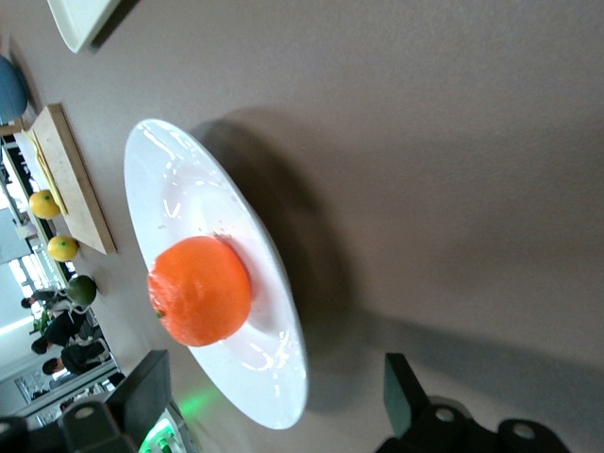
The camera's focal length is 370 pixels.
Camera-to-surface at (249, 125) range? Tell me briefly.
Looks like 20.1cm.
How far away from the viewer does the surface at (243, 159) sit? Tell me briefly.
Around 21.8cm.
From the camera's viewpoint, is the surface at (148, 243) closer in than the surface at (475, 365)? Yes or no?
no
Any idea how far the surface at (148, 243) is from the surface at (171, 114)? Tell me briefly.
That's roughly 12.3cm.
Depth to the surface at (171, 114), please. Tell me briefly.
It's about 26.9cm away.
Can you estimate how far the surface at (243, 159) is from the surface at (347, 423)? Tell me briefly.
Just about 18.1cm.
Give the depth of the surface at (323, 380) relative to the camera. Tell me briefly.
Roughly 23.9cm.
